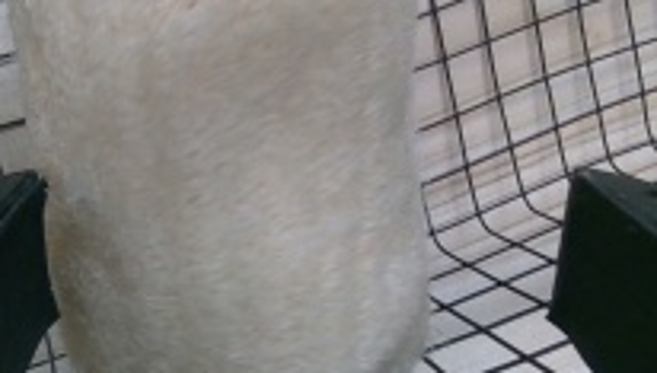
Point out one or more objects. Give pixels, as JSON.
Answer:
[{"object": "fuzzy cream roll", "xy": [224, 119]}]

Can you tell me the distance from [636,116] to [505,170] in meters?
0.041

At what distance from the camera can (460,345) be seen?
0.610 feet

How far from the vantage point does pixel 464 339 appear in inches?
7.28

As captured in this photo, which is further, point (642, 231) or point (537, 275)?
point (537, 275)

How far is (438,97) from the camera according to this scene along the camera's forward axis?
171 mm

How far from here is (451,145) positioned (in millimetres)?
175

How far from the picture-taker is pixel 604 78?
7.43 inches

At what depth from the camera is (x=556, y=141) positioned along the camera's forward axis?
186 mm

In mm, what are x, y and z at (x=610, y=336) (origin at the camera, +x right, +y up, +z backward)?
(33, -18, -86)

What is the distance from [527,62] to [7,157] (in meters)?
0.126

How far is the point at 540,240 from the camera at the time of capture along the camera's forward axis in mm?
188

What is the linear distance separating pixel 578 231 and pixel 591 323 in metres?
0.012

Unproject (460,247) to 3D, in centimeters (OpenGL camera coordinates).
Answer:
(3.2, -1.5, -18.0)

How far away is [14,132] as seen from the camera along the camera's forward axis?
0.135m
